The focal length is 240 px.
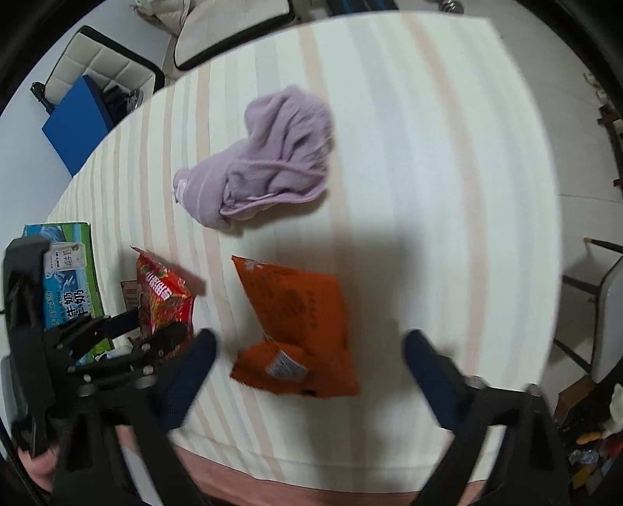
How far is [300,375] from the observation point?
0.352ft

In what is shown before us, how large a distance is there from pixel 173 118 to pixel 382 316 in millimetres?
217

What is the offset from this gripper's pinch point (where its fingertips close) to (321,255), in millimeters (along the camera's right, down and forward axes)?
(6, -41, 5)

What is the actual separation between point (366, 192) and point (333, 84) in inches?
2.83

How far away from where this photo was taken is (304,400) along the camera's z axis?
0.505ft

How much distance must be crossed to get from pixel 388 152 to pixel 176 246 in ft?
0.52

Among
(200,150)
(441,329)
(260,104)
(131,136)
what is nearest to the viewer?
(260,104)

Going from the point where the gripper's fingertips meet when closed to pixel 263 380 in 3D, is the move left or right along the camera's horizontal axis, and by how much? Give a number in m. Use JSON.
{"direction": "left", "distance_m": 0.023}

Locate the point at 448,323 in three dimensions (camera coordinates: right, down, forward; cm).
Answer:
(8.1, 3.4, 11.8)

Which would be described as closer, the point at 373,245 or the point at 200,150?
the point at 373,245

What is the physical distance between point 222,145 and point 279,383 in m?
0.15

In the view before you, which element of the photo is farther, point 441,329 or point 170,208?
point 170,208

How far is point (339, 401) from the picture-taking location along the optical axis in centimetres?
14.6

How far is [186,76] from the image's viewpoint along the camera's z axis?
14.0cm

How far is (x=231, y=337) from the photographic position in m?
0.16

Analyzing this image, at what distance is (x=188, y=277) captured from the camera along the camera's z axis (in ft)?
0.55

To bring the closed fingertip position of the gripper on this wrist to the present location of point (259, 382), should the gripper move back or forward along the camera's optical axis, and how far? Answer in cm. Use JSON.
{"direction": "back", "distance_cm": 2.0}

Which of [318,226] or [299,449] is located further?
[299,449]

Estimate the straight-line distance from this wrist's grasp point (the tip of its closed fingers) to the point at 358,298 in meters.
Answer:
0.03

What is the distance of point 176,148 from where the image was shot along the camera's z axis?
0.15m

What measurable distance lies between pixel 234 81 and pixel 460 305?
0.21 metres

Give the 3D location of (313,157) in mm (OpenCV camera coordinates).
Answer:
(3, -53, 112)

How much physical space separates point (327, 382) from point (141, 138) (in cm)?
25.1

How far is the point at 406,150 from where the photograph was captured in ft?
0.36

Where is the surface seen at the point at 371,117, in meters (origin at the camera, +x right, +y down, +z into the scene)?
(0.035, -0.081, 0.112)

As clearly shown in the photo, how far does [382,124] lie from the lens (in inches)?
4.39

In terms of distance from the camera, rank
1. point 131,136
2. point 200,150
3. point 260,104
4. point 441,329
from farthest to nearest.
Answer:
point 131,136 → point 200,150 → point 441,329 → point 260,104
